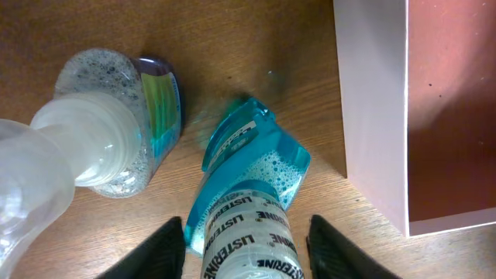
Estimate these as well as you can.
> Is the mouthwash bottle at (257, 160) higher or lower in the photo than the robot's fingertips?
higher
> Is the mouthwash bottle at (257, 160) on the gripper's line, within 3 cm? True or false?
true
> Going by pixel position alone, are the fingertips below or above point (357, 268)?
above
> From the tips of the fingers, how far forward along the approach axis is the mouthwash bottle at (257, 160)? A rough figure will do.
about 0.03 m
